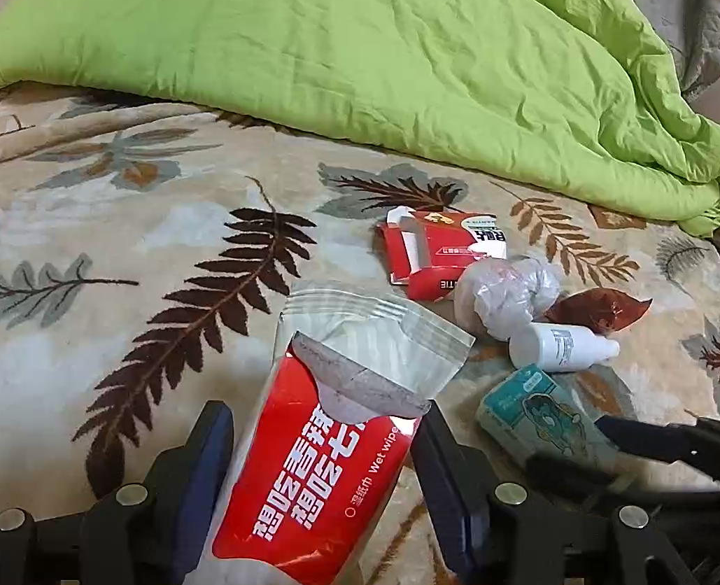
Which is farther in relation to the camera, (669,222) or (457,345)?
(669,222)

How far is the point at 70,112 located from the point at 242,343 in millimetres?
374

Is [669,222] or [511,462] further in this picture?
[669,222]

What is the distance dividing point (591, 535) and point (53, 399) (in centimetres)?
20.0

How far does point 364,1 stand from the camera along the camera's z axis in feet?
1.397

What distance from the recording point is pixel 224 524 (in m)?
0.087

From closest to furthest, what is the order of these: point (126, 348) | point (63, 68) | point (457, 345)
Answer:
1. point (457, 345)
2. point (126, 348)
3. point (63, 68)

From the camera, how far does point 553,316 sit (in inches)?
11.41

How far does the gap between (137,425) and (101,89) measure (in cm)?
41.6

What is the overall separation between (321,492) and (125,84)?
1.496 feet

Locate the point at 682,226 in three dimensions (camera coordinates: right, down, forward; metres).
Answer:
(0.528, -0.108, 0.550)

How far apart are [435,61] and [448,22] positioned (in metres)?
0.069

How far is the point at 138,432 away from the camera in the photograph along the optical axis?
0.496 feet

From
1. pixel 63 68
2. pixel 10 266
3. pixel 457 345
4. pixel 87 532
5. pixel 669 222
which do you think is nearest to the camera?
pixel 87 532

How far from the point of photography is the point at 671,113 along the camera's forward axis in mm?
504

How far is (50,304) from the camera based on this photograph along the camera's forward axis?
0.190 m

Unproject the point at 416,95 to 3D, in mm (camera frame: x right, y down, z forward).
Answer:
(64, -213, 430)

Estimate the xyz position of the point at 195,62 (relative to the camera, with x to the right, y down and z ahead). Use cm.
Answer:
(-16.6, -24.1, 37.8)

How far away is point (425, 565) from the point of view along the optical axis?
0.480ft

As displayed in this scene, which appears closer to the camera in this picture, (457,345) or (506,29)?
(457,345)

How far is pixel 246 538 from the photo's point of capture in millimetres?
87

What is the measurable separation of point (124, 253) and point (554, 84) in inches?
22.80

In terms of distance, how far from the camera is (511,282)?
243 mm
